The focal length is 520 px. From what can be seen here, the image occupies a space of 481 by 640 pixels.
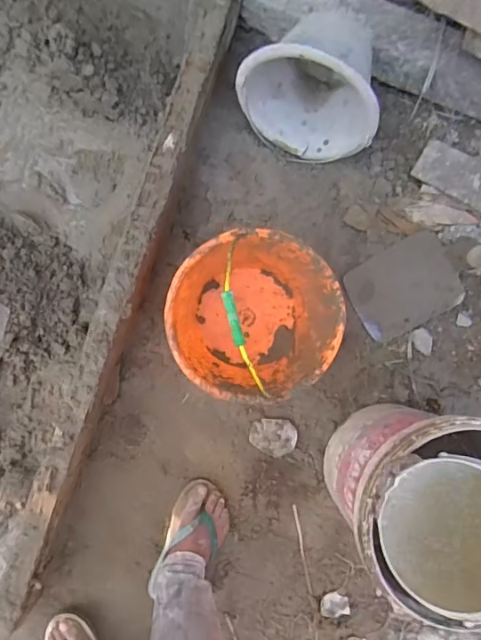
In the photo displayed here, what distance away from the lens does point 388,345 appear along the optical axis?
3.578ft

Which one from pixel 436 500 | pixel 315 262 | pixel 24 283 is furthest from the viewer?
pixel 24 283

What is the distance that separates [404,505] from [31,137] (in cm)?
95.0

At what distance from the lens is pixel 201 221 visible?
1.080 m

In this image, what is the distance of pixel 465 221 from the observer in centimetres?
110.4

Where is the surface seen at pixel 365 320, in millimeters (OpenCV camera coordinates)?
(263, 2, 1088)

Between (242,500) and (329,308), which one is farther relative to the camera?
(242,500)

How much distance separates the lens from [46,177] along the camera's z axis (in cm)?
105.3

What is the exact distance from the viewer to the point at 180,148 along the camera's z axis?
3.142ft

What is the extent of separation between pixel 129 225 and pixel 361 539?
648mm

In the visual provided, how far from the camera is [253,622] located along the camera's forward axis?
3.575ft

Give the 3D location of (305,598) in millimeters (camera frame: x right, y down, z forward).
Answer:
(141, 605, 1096)

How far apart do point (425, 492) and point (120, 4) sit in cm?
108.0

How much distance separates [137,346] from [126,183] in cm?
32.5

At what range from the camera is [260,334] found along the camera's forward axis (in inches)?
42.45

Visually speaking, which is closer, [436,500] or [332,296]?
[436,500]

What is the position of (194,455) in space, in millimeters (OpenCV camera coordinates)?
(-98, 287, 1079)

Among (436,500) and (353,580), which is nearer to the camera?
(436,500)

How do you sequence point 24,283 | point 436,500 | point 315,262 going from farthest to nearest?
1. point 24,283
2. point 315,262
3. point 436,500

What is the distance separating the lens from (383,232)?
1090 mm

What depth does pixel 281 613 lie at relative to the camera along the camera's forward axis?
1.095 meters

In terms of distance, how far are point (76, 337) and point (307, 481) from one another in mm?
573

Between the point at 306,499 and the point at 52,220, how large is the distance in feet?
2.587
